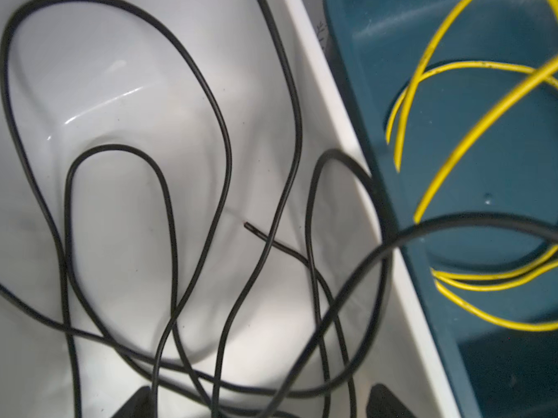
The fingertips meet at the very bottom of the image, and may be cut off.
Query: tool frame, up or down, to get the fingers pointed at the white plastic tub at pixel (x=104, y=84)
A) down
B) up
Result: B
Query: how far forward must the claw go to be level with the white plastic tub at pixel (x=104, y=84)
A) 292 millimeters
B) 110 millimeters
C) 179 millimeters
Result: B
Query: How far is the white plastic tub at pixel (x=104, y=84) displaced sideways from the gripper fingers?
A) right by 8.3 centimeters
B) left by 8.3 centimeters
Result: B
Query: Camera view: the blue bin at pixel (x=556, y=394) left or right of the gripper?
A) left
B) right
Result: B
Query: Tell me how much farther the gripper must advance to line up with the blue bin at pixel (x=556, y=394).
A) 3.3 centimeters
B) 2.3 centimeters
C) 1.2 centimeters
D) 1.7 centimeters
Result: A
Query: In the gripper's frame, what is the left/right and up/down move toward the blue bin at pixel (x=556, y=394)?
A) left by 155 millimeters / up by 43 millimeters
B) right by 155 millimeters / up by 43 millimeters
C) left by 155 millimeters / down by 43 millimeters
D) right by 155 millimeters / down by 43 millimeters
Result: D
